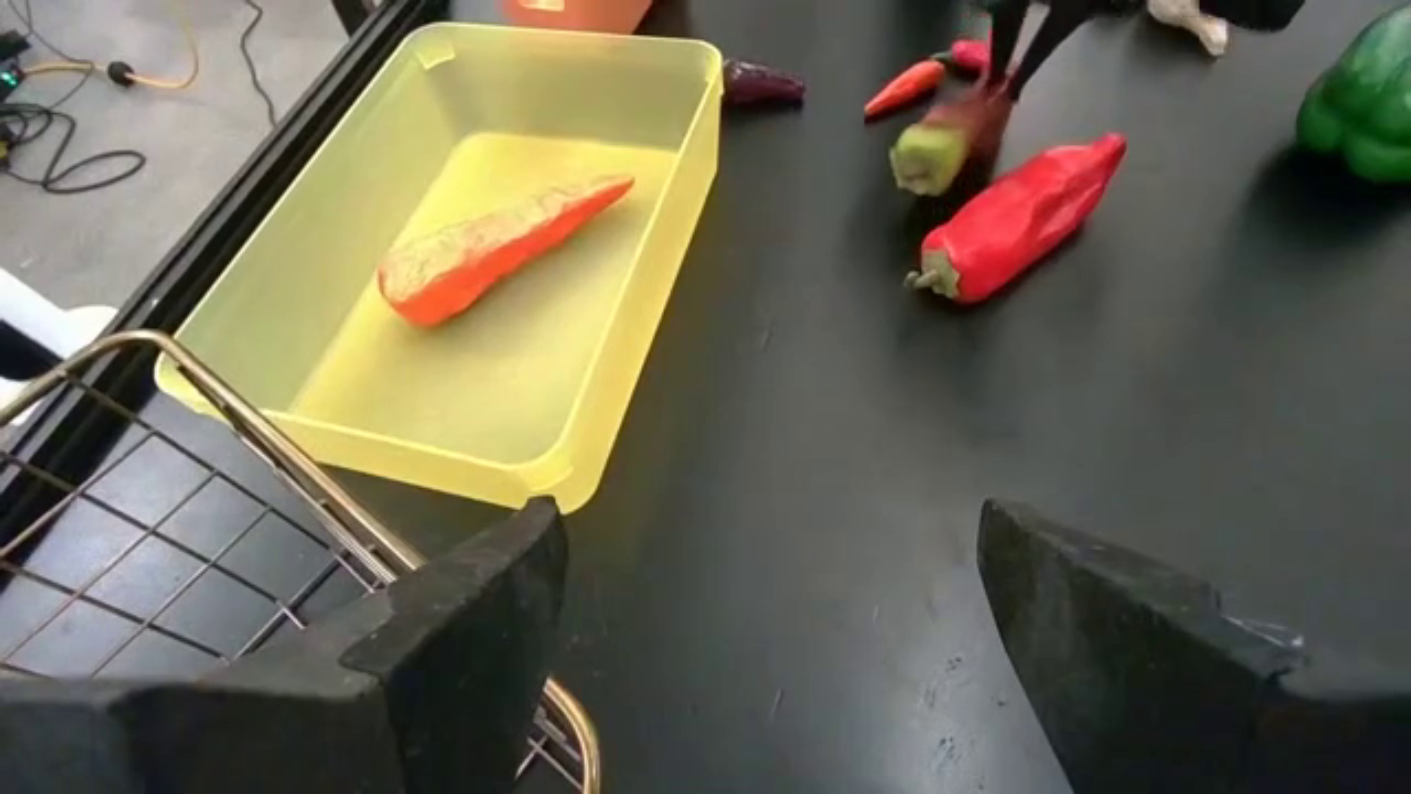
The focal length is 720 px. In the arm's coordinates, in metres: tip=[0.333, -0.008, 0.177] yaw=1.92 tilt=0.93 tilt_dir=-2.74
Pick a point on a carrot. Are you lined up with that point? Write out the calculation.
Carrot: pixel (437, 272)
Going straight down, the gripper lands at: (775, 726)
Error right in the picture ≈ -0.157 m
Error up in the picture ≈ 0.204 m
Picture right, in the arm's axes = (cos(yaw), sin(yaw)) = (cos(1.92), sin(1.92)) = (-0.342, 0.940)
Picture up, in the arm's axes = (-sin(yaw), cos(yaw)) = (-0.940, -0.342)
Move = error right × picture right + error up × picture up = -0.157 × (-0.342, 0.940) + 0.204 × (-0.940, -0.342) = (-0.138, -0.217) m
Goal = tip + move = (0.333, -0.008) + (-0.138, -0.217) = (0.195, -0.225) m
Length of the move = √((-0.138)² + (-0.217)²) = 0.257 m
Lined up (within 0.02 m)? 0.257 ≥ 0.02, so no
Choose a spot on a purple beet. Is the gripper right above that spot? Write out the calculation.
Purple beet: pixel (757, 84)
Going straight down, the gripper lands at: (775, 726)
Error right in the picture ≈ 0.007 m (measured parallel to the ground, though from here the point appears left of the landing spot)
Error up in the picture ≈ 0.353 m
Picture right, in the arm's axes = (cos(yaw), sin(yaw)) = (cos(1.92), sin(1.92)) = (-0.342, 0.940)
Picture up, in the arm's axes = (-sin(yaw), cos(yaw)) = (-0.940, -0.342)
Move = error right × picture right + error up × picture up = 0.007 × (-0.342, 0.940) + 0.353 × (-0.940, -0.342) = (-0.334, -0.114) m
Goal = tip + move = (0.333, -0.008) + (-0.334, -0.114) = (-0.001, -0.122) m
Length of the move = √((-0.334)² + (-0.114)²) = 0.353 m
Lined up (within 0.02 m)? 0.353 ≥ 0.02, so no
